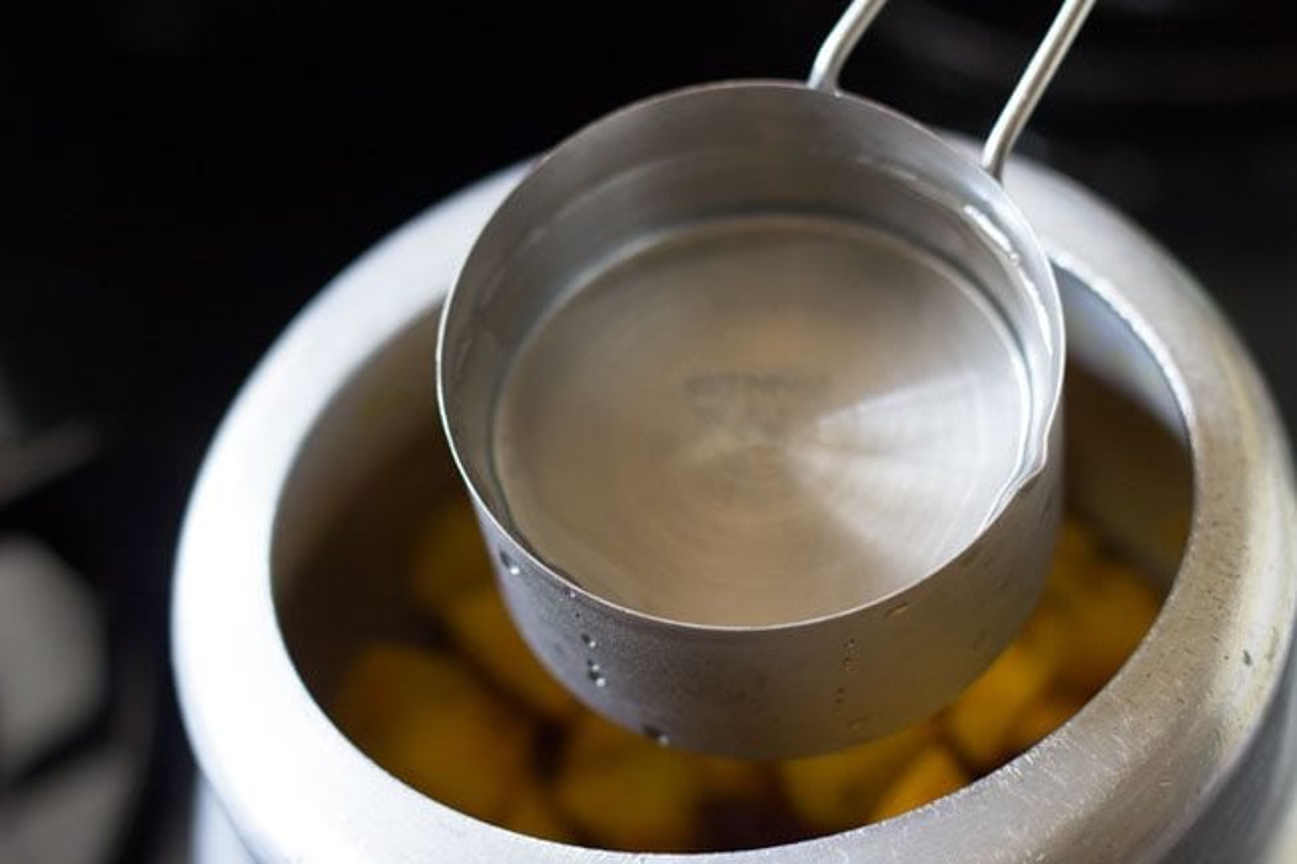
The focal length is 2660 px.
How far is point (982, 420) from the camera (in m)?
0.41
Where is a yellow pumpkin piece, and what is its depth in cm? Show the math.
Location: (433, 727)
Opposite edges: (348, 667), (517, 785)
Apparent size = sqrt((517 - 348)**2 + (785 - 667)**2) = 206 px
Real size ~ 3.5 cm
Depth = focal length * real size / apparent size = 2660 * 3.5 / 206 = 45.2 cm
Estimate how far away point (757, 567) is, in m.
0.40
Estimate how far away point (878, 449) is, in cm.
40.8
